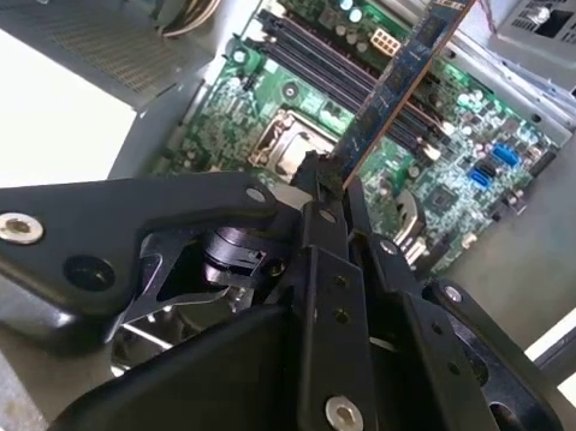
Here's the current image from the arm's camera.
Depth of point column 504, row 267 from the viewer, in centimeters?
34.3

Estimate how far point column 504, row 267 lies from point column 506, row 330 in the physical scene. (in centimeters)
5.4

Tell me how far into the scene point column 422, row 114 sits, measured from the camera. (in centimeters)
33.3

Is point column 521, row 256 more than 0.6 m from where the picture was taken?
no

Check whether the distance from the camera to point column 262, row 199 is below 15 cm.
yes

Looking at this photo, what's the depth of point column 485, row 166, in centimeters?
34.9

